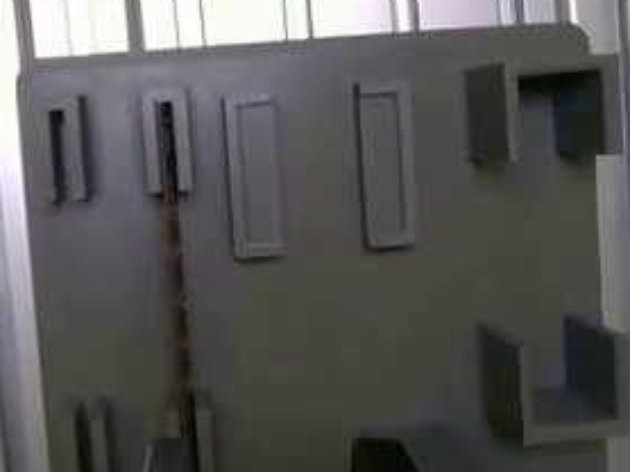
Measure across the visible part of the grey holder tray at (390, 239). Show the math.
Actual size ≈ 20.5 cm
Edge pixels: (40, 353), (599, 311)
Apparent size = √((599 - 40)² + (353 - 311)²) = 561 px
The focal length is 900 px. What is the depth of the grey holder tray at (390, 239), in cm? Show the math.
Distance = focal length · actual size / apparent size = 900 · 20.5 / 561 = 32.9 cm
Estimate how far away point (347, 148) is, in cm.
32.0
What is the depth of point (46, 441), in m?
0.33
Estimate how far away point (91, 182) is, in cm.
31.8
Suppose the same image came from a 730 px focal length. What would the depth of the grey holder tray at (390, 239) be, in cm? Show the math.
Distance = focal length · actual size / apparent size = 730 · 20.5 / 561 = 26.7 cm
